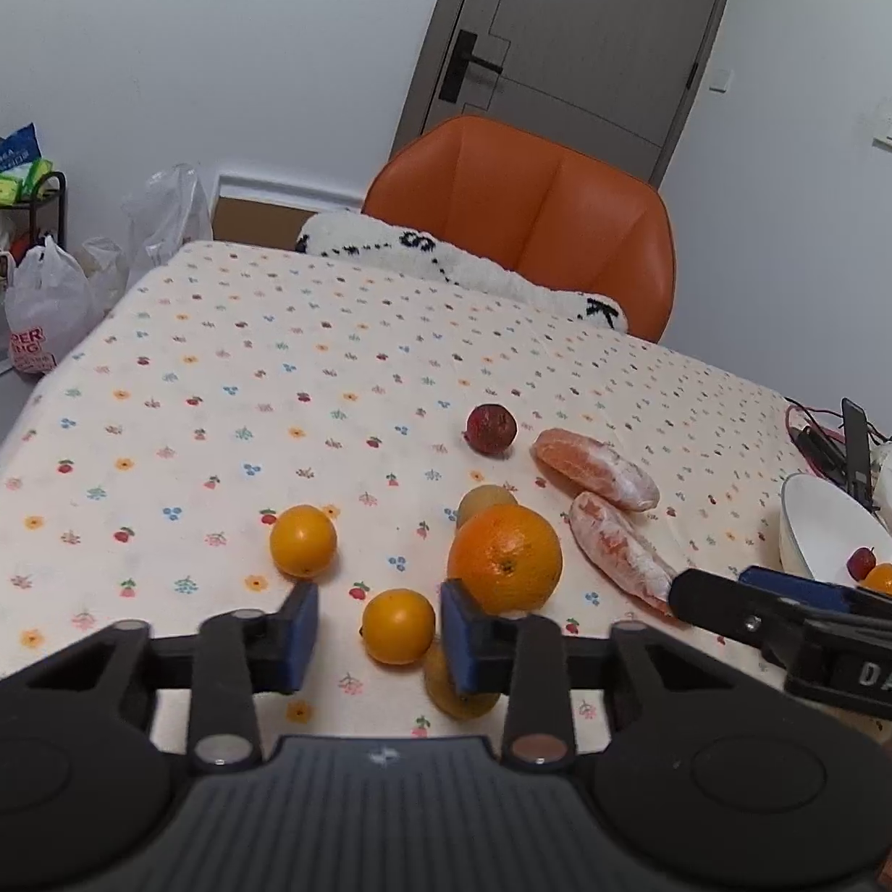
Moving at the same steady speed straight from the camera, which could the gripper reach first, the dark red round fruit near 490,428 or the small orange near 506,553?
The small orange.
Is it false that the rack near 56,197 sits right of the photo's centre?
Yes.
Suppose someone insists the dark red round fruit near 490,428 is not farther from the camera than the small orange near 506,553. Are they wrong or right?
Wrong.
